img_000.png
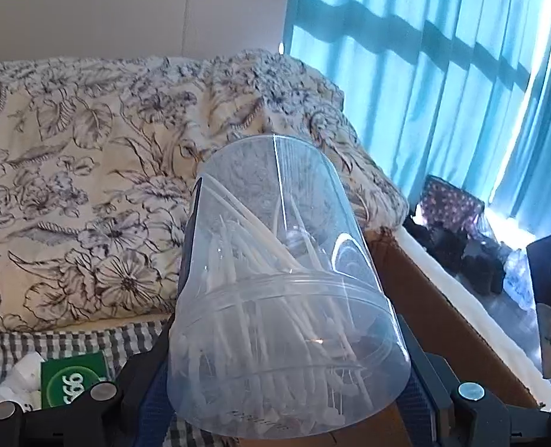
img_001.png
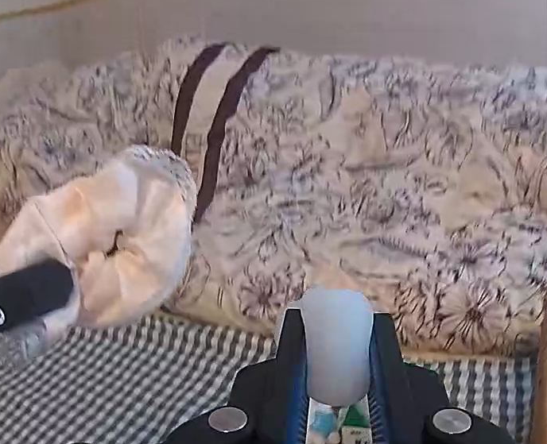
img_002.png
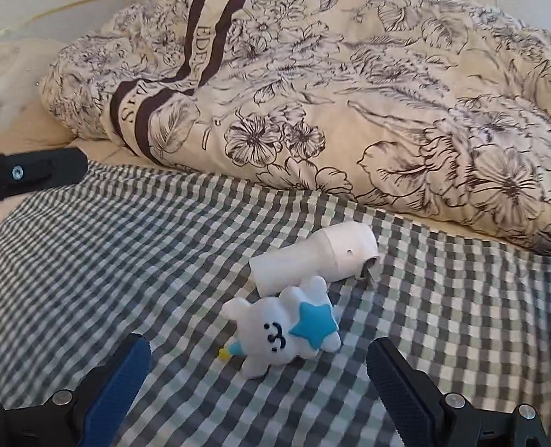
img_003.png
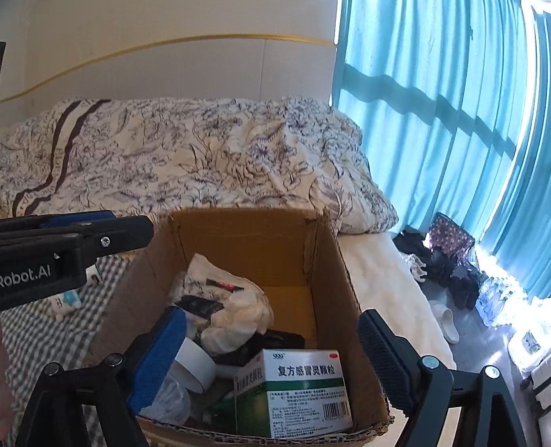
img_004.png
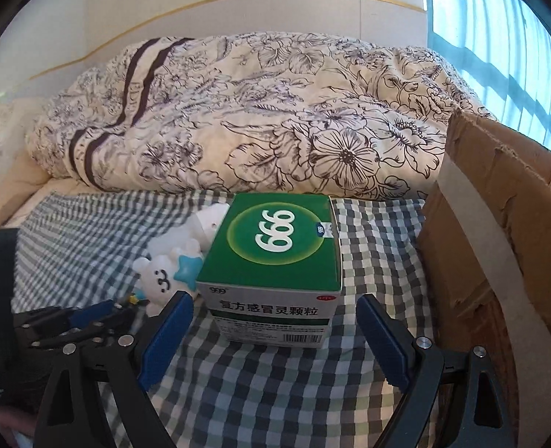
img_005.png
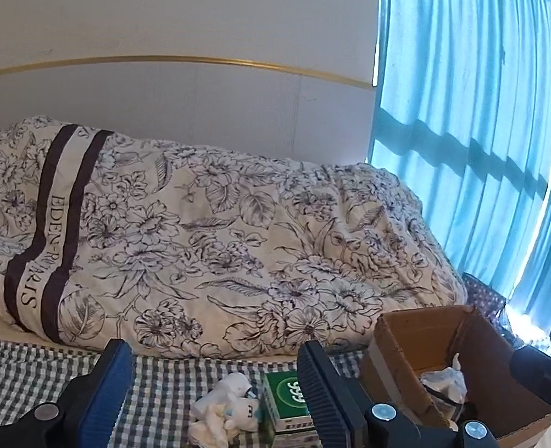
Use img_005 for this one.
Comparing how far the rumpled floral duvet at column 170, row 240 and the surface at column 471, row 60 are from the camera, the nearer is the rumpled floral duvet at column 170, row 240.
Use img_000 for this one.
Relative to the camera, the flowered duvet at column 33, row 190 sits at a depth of 0.512 metres.
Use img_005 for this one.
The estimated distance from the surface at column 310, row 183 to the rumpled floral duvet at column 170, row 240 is 0.390 metres.
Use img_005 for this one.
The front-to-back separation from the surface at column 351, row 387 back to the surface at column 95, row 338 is 0.393 metres.
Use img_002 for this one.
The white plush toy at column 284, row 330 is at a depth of 0.163 metres.
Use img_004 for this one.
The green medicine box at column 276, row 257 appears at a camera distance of 0.122 metres.
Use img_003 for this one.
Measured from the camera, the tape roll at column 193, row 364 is 0.211 metres away.
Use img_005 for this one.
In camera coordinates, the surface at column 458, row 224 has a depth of 1.711 metres.
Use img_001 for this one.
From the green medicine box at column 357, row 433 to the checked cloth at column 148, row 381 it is 0.324 metres.
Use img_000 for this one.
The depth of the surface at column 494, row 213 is 2.023 metres.
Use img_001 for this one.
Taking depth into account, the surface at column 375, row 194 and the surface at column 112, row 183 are 0.617 metres apart.
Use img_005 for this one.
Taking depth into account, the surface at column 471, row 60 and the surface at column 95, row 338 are 1.929 metres apart.
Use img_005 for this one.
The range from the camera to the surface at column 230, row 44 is 1.153 metres.
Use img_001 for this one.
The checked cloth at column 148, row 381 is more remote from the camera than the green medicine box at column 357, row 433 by 0.217 metres.
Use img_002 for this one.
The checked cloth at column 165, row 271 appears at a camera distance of 0.256 metres.
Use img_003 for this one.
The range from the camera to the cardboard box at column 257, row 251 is 0.359 metres.
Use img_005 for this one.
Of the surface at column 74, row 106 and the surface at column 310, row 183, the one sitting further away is the surface at column 74, row 106.
